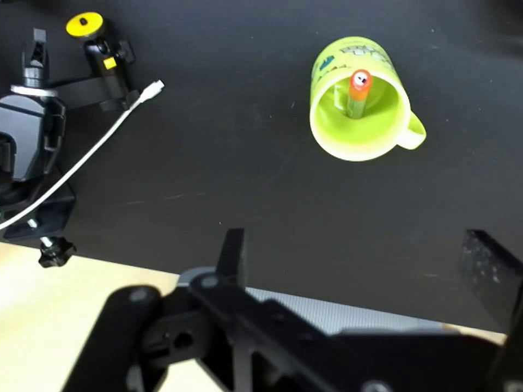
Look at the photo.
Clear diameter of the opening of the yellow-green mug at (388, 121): 3.1in
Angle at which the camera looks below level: 52°
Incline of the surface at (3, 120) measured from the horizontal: 26°
